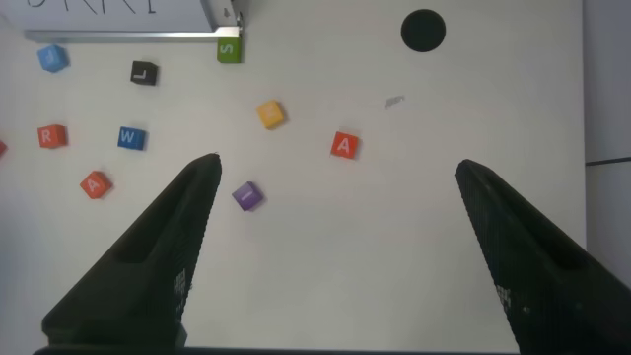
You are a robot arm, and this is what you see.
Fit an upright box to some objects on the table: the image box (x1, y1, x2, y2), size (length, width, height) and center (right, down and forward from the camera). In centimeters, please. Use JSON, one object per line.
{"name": "green letter cube", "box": [217, 37, 242, 63], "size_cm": [3.2, 3.2, 1.7], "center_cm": [-11.9, -17.5, 44.8]}
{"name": "black letter cube", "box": [130, 61, 159, 86], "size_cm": [3.2, 3.1, 1.6], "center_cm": [-24.5, -14.8, 45.9]}
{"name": "dark blue letter cube", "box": [117, 126, 146, 151], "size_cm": [3.2, 2.9, 1.5], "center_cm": [-26.3, -5.6, 45.8]}
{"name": "light blue letter cube", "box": [37, 44, 69, 73], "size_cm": [3.6, 3.5, 1.5], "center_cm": [-39.0, -17.6, 47.3]}

